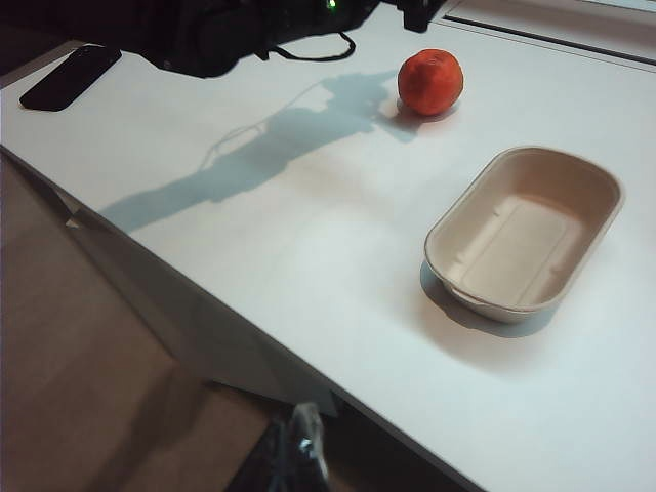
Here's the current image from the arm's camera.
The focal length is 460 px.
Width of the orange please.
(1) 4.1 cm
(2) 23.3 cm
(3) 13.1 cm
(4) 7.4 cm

4

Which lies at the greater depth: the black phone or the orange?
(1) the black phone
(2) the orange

1

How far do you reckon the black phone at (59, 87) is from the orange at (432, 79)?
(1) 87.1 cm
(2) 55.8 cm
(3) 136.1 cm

2

